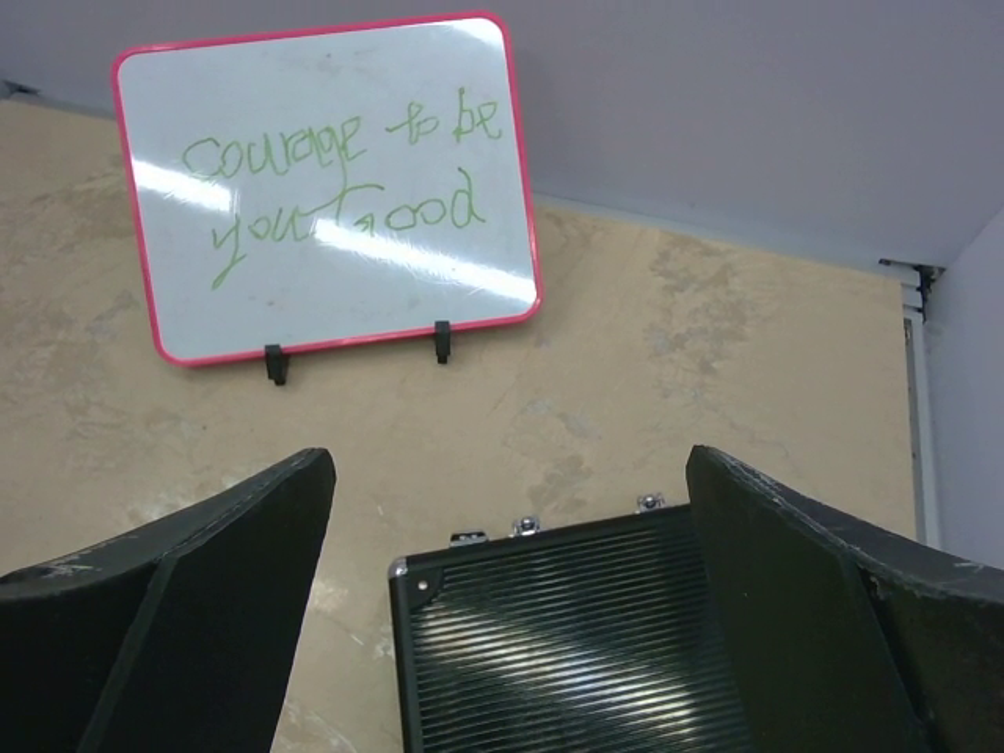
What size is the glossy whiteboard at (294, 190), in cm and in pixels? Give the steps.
Actual span: about 34.6 cm
Edges: (135, 211), (524, 160)
Span in the image = sqrt((524 - 135)^2 + (211 - 160)^2) = 392 px
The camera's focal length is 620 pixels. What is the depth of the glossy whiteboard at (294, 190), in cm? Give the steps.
Distance = focal length * actual span / span in the image = 620 * 34.6 / 392 = 54.7 cm
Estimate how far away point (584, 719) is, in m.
0.37
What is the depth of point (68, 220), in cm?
66.9
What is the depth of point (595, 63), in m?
0.57
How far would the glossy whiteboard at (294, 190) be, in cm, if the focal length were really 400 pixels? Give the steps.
Distance = focal length * actual span / span in the image = 400 * 34.6 / 392 = 35.3 cm
